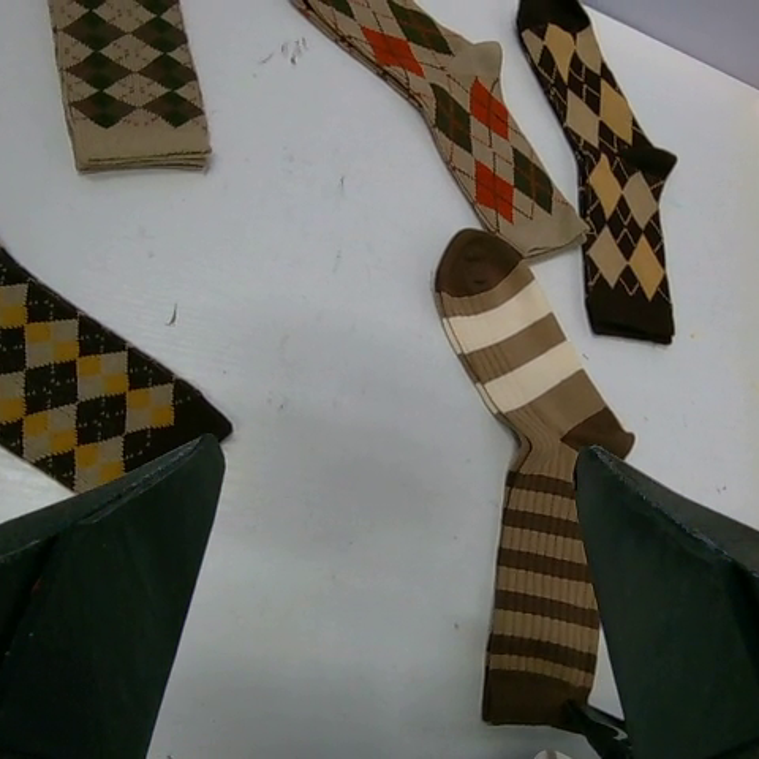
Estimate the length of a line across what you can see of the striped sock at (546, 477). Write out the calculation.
Physical span ≈ 28.3 cm
Endpoints: (522, 259), (572, 698)
Span in pixels = √((572 − 522)² + (698 − 259)²) = 442 px
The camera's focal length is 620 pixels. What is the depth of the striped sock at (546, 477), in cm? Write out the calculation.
Depth = focal length × physical span ÷ span in pixels = 620 × 28.3 ÷ 442 = 39.7 cm
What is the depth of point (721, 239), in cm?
53.2
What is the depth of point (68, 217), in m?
0.344
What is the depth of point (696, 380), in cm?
47.8
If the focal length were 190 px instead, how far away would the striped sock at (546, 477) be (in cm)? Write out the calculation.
Depth = focal length × physical span ÷ span in pixels = 190 × 28.3 ÷ 442 = 12.2 cm
